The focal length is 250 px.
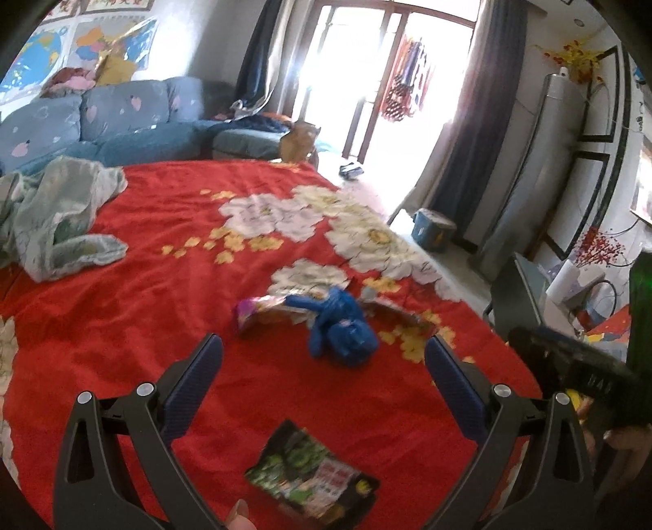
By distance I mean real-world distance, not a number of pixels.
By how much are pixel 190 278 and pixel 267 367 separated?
0.12 m

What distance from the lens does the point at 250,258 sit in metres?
0.28

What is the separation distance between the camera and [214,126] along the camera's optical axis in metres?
1.76

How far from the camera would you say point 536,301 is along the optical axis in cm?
72.4

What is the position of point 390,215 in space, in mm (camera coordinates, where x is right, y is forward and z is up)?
(266, 976, 212)

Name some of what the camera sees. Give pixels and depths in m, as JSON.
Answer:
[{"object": "crumpled blue plastic bag", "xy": [340, 328], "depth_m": 0.194}, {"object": "torn foil wrapper", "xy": [397, 312], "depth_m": 0.240}]

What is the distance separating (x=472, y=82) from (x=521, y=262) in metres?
1.43

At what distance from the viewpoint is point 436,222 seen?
167.1cm

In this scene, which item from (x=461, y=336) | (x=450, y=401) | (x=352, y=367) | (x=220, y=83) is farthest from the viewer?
(x=220, y=83)

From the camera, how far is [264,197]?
43.2 cm

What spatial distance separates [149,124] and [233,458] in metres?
2.70

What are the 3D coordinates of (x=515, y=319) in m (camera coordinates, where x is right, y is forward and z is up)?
(0.813, 0.822, -0.222)

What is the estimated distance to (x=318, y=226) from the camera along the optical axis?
37.6 centimetres

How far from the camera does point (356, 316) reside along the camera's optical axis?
0.23 m

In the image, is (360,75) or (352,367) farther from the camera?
(360,75)

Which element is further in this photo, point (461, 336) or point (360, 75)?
point (360, 75)

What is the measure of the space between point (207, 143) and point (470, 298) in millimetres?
2292

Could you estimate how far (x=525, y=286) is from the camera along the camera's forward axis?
2.753ft
